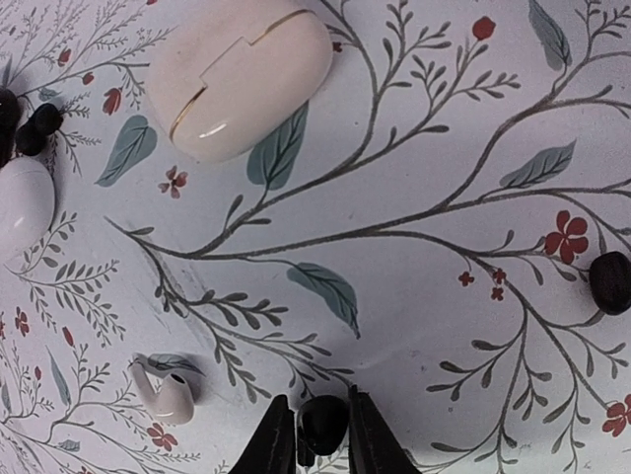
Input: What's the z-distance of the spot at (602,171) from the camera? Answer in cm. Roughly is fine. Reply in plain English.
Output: I'd say 8 cm.
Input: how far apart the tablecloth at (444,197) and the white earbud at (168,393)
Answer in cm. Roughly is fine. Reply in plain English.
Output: About 11 cm.
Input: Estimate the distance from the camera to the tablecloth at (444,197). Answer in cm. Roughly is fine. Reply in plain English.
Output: Maybe 9 cm.
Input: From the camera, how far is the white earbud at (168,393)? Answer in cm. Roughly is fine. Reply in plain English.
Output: I'd say 10 cm.
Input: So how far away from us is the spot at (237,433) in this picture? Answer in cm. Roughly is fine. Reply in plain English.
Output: About 10 cm.
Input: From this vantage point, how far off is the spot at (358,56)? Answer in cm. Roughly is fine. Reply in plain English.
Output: It's 9 cm away.
